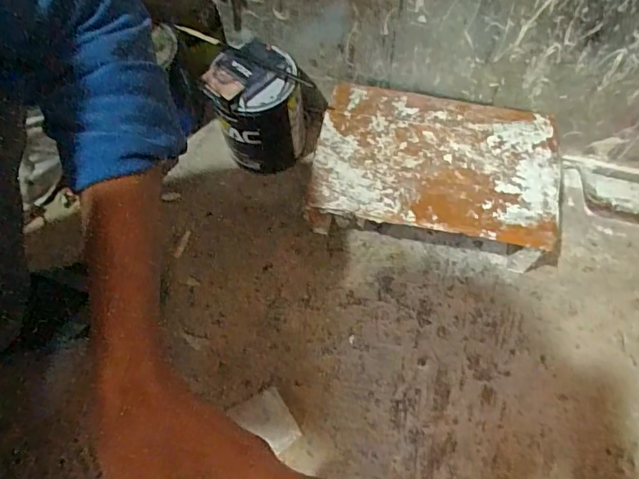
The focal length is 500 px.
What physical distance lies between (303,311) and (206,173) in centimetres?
23.7

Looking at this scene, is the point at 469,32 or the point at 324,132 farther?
the point at 324,132

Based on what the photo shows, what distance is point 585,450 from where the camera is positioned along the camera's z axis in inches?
20.48

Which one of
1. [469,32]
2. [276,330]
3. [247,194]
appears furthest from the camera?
[247,194]

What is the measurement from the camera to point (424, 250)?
2.034 feet

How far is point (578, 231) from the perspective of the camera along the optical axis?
0.622m

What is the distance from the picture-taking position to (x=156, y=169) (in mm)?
293

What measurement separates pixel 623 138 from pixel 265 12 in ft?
1.480

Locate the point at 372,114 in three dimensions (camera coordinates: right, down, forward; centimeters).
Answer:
(6.4, -15.0, 59.4)

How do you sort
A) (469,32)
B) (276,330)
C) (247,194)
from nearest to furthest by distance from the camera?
(469,32) → (276,330) → (247,194)

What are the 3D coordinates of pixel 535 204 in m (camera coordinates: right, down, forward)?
(0.236, -0.039, 0.544)

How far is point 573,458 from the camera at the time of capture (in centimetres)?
51.7

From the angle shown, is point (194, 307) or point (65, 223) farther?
point (65, 223)

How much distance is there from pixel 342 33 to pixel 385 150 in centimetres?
14.3

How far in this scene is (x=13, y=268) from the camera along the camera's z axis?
54.4cm

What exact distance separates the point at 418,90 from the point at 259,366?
38.2cm

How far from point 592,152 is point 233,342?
1.655 feet

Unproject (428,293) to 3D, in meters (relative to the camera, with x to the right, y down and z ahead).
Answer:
(0.131, 0.065, 0.597)

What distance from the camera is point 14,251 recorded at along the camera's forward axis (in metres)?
0.544

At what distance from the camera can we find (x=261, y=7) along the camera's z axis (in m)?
0.574

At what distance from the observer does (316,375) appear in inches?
22.21

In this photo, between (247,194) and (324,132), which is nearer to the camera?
(324,132)

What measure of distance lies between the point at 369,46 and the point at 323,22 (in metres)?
0.060
